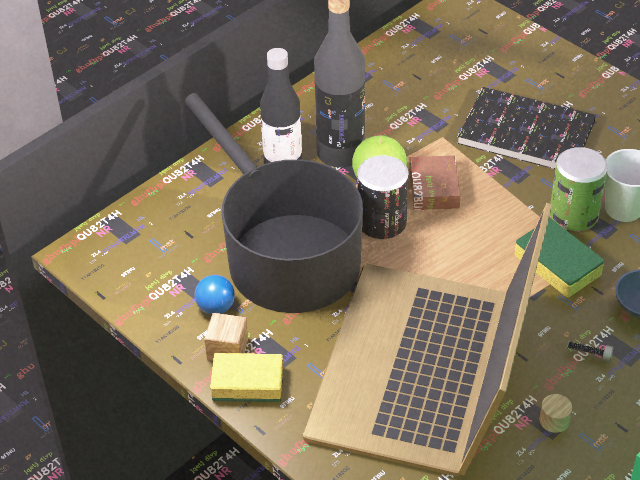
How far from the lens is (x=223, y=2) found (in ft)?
12.687

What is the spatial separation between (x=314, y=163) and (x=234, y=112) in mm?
348

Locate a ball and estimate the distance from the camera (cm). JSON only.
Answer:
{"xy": [214, 294], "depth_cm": 193.0}

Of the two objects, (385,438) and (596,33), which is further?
(596,33)

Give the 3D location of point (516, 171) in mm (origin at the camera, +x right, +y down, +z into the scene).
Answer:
(307, -107, 2158)

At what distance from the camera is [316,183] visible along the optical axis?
2.042 meters

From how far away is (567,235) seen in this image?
2018 millimetres

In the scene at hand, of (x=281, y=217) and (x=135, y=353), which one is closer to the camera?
(x=135, y=353)

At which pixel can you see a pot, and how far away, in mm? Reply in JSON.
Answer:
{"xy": [288, 227], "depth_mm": 2079}

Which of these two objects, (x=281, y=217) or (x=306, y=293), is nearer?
(x=306, y=293)

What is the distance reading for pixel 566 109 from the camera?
2231 millimetres

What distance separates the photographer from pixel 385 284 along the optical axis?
6.520 ft

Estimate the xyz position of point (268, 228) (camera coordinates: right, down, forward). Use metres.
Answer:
(-0.077, -0.017, 2.079)

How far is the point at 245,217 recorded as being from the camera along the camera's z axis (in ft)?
6.732

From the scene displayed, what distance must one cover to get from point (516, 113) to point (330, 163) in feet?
1.039

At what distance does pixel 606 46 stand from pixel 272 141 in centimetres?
185.3

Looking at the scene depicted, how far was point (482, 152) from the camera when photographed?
2.189 metres

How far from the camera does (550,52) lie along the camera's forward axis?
2.355 metres

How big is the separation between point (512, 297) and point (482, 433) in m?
0.228
